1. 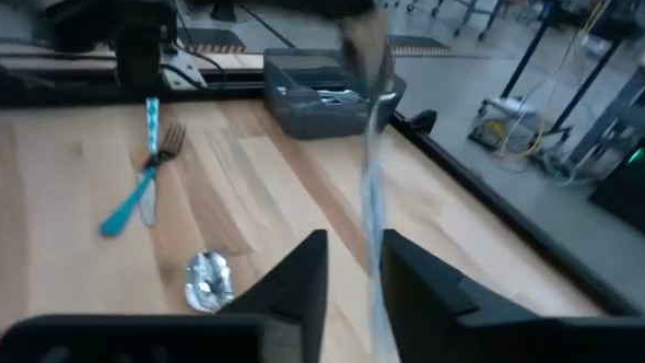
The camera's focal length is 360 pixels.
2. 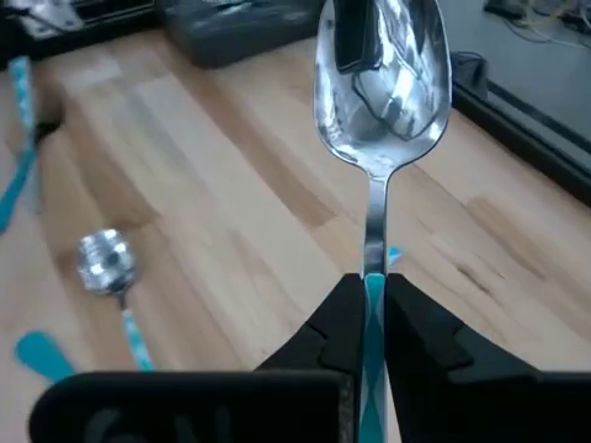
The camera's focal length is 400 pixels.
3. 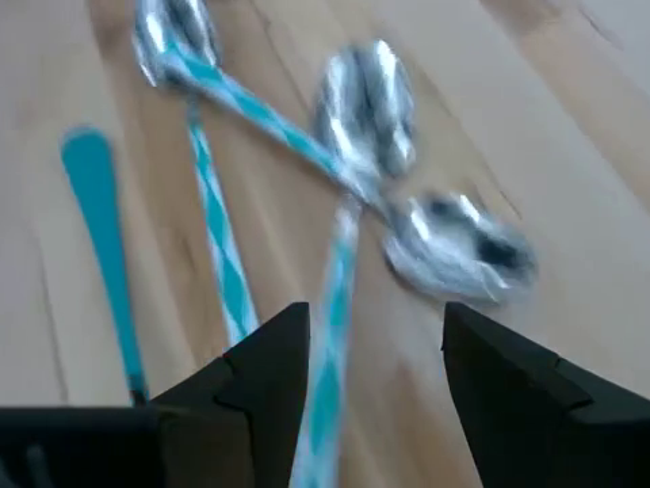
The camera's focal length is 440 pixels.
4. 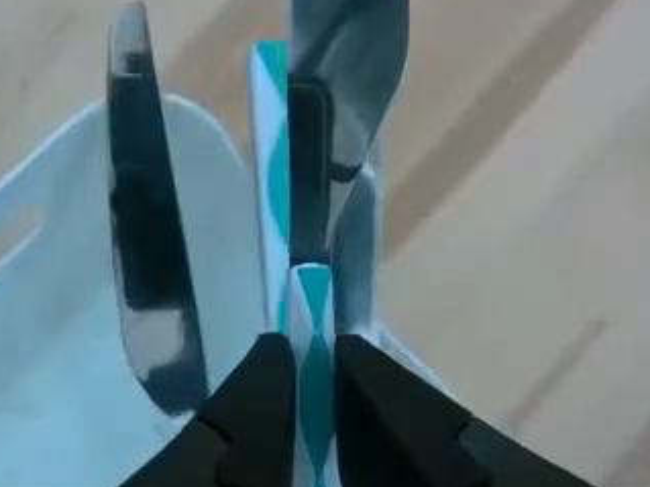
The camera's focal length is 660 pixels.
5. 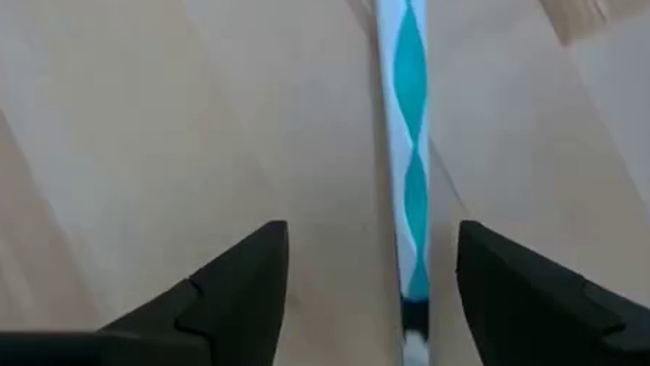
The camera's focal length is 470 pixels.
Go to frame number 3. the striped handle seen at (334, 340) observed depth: 15 cm.
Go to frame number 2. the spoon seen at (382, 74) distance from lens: 13 cm.
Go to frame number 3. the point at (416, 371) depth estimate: 14 cm.
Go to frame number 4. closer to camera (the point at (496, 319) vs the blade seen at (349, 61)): The blade seen at (349, 61).
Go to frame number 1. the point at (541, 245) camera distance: 42 cm.
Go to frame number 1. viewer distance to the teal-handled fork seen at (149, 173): 38 cm.
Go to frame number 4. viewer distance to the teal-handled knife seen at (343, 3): 10 cm.
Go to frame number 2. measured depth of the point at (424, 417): 7 cm.
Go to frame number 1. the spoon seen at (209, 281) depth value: 28 cm.
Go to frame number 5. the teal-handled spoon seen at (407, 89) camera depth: 11 cm.
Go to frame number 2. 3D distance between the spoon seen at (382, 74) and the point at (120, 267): 25 cm.
